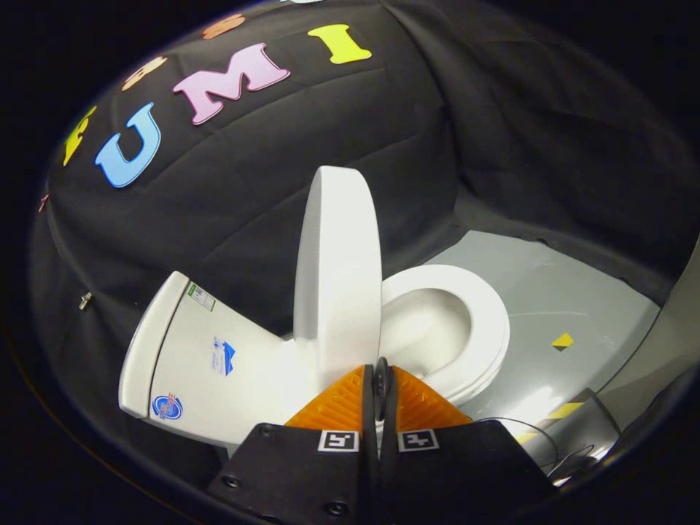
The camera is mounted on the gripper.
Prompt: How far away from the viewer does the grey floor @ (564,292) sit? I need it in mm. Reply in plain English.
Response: The depth of the grey floor @ (564,292) is 561 mm.

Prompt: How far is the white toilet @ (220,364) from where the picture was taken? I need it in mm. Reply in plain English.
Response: The white toilet @ (220,364) is at a depth of 321 mm.

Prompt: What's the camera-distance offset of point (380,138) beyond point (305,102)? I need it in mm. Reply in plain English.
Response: Measured from the camera, point (380,138) sits behind point (305,102) by 147 mm.

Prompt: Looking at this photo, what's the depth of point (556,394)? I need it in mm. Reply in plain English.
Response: The z-distance from the camera to point (556,394) is 353 mm.

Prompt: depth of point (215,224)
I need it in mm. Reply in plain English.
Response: The z-distance from the camera to point (215,224) is 703 mm.

